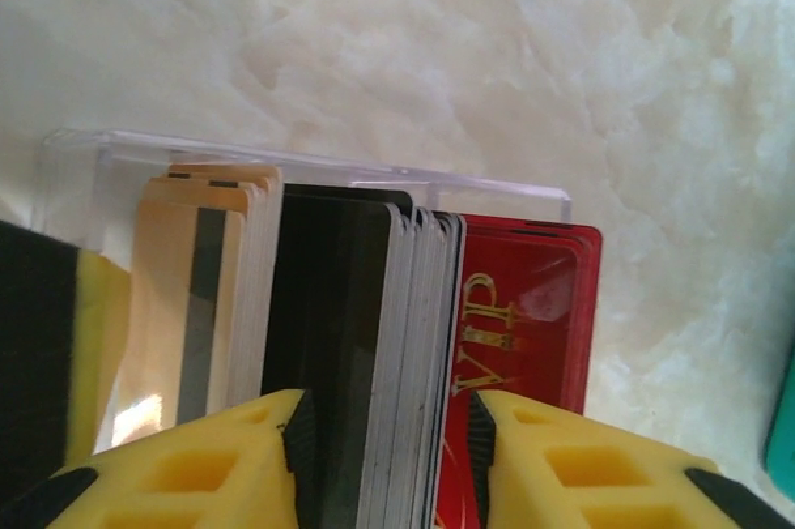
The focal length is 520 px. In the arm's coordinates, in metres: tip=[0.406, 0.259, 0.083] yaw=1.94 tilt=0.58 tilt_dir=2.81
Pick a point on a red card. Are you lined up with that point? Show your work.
Red card: at (527, 308)
Spot straight below the gripper: (393, 415)
Error right in the picture ≈ 0.033 m
Error up in the picture ≈ 0.016 m
Picture right, in the arm's axes = (cos(yaw), sin(yaw)) = (cos(1.94), sin(1.94)) = (-0.361, 0.933)
Picture up, in the arm's axes = (-sin(yaw), cos(yaw)) = (-0.933, -0.361)
Move = error right · picture right + error up · picture up = 0.033 · (-0.361, 0.933) + 0.016 · (-0.933, -0.361) = (-0.027, 0.025) m
New position = tip + move = (0.406, 0.259) + (-0.027, 0.025) = (0.379, 0.284) m
Length of the move = √((-0.027)² + 0.025²) = 0.037 m
Lined up (within 0.02 m)? 0.037 ≥ 0.02, so no
